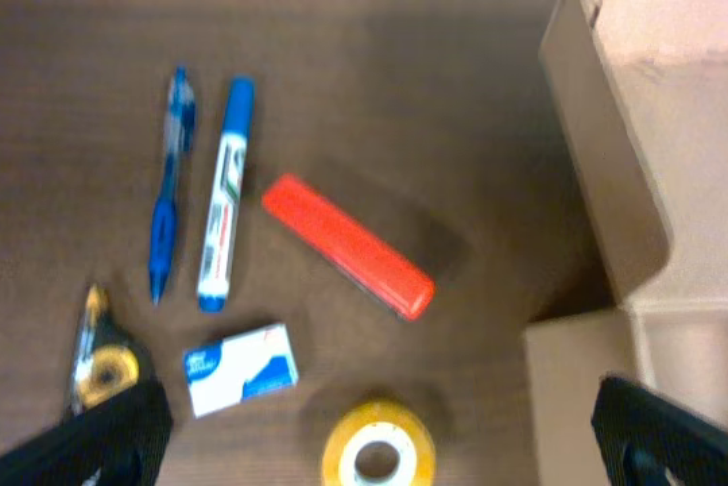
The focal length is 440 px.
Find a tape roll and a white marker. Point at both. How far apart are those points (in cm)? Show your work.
Tape roll: at (379, 423), depth ≈ 21.8 cm
White marker: at (215, 281), depth ≈ 23.3 cm
Offset in the image plane ≈ 11.2 cm
Depth offset = 23.3 − 21.8 = 1.5 cm
Distance = √(offset in the image plane² + depth offset²) = √(11.2² + 1.5²) = 11.3 cm
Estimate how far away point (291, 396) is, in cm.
23.6
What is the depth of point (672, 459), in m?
0.071
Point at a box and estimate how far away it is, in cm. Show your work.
Position in the image: (241, 369)
Edge pixels: (188, 385), (291, 351)
Size in the image = √((291 − 188)² + (385 − 351)²) = 108 px
Real size ≈ 5.4 cm
Depth = focal length × real size / size in the image = 440 × 5.4 / 108 = 22.0 cm
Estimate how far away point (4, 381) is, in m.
0.229
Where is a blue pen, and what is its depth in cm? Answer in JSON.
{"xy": [181, 99], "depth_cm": 26.5}
